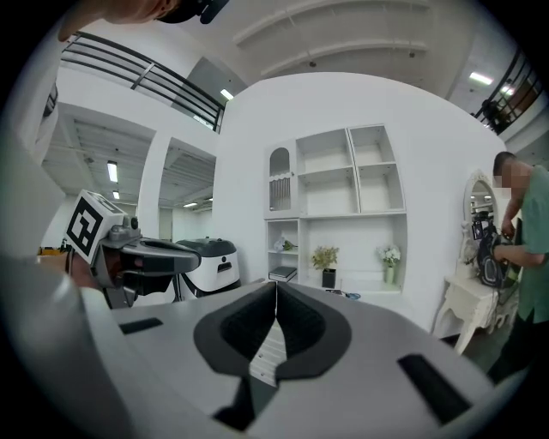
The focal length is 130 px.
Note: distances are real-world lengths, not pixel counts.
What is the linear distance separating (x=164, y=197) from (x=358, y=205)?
6299 mm

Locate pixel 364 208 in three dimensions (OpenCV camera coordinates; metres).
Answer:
(0.685, -0.083, 0.906)

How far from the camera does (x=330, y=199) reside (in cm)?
104.5

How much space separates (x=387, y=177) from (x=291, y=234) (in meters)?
0.94

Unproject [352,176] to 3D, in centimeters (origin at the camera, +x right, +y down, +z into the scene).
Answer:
(54.6, -31.7, 85.1)

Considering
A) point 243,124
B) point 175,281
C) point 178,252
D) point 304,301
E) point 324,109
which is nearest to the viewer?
point 304,301

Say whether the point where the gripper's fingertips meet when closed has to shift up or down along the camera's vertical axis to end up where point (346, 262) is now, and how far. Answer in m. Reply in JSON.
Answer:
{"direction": "down", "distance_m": 0.300}

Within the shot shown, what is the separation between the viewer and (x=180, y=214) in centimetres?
560.8

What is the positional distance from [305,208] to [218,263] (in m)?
0.89

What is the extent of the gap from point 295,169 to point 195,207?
5.88 metres

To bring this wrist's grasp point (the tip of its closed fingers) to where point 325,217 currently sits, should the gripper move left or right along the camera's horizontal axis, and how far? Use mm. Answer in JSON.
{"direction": "right", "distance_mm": 338}

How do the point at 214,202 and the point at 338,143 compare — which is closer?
the point at 338,143

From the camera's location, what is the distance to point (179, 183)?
3.12 m

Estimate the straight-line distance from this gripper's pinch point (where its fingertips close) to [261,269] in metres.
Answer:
1.33

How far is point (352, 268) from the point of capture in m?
0.93

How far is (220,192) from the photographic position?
1.77m

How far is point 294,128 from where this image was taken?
4.002 feet

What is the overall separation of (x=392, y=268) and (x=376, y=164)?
2.371ft

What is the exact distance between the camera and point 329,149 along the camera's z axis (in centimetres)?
105.3

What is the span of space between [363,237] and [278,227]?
0.72 m

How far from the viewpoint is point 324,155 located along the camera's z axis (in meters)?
1.07

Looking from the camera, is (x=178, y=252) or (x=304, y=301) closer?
(x=304, y=301)

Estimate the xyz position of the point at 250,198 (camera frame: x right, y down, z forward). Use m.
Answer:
(-0.319, -0.241, 1.466)

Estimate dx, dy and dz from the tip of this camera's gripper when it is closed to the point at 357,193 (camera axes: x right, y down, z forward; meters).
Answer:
(0.508, -0.217, 0.630)

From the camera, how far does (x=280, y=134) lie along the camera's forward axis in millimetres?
1299

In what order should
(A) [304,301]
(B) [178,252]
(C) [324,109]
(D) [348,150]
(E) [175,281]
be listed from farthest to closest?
(C) [324,109] > (E) [175,281] > (D) [348,150] > (B) [178,252] > (A) [304,301]

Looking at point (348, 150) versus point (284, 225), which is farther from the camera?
point (284, 225)
